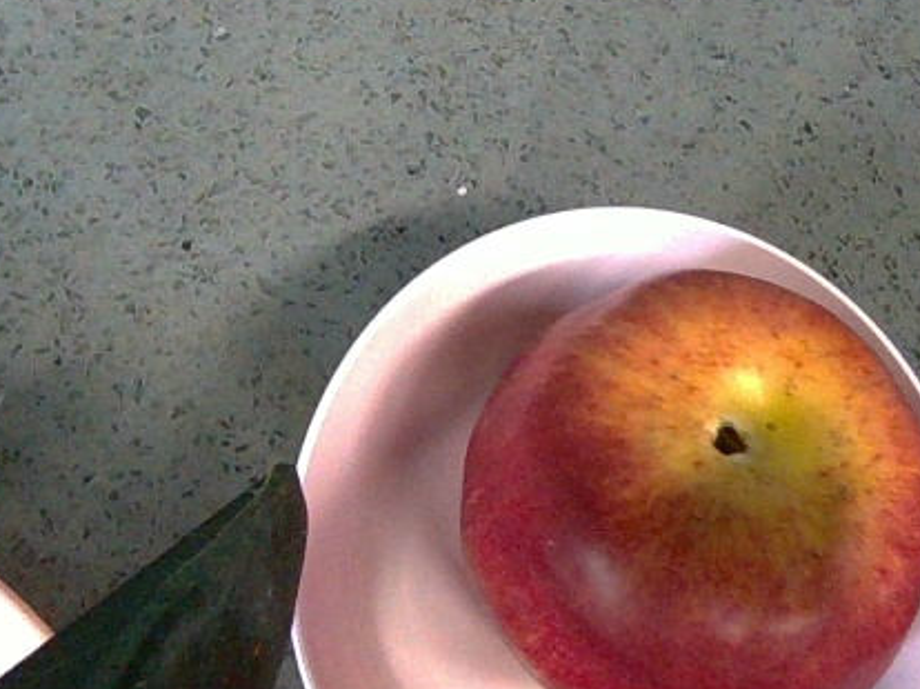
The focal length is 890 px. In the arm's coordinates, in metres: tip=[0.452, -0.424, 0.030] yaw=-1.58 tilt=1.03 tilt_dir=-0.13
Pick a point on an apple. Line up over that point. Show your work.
Apple: pixel (698, 503)
Spot straight below the gripper: (606, 544)
Offset right in the image ≈ 0.012 m
Offset up in the image ≈ 0.005 m
Image right, in the arm's axes = (cos(yaw), sin(yaw)) = (cos(-1.58), sin(-1.58)) = (-0.009, -1.000)
Image up, in the arm's axes = (-sin(yaw), cos(yaw)) = (1.000, -0.009)
Move = offset right · image right + offset up · image up = 0.012 · (-0.009, -1.000) + 0.005 · (1.000, -0.009) = (0.005, -0.012) m
Target = tip + move = (0.452, -0.424) + (0.005, -0.012) = (0.457, -0.436) m
Distance to move = √(0.005² + (-0.012)²) = 0.013 m
Lined up before moving (within 0.02 m)? 0.013 < 0.02, so yes
